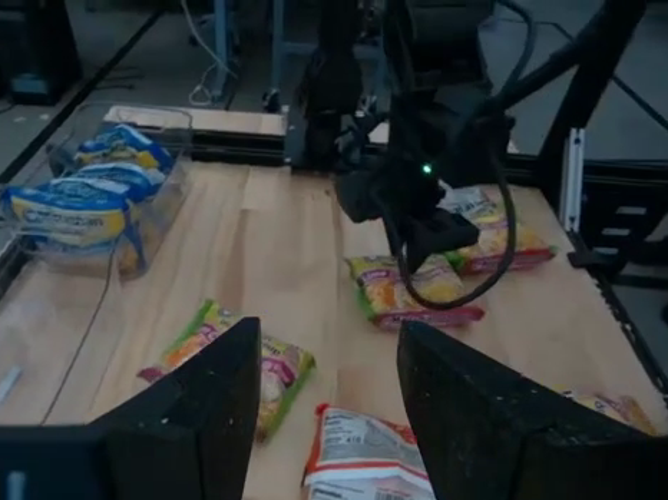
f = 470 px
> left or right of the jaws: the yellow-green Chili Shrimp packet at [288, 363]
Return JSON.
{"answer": "left"}
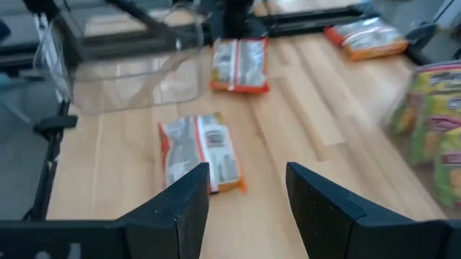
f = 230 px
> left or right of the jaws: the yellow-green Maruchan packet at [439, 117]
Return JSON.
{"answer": "right"}
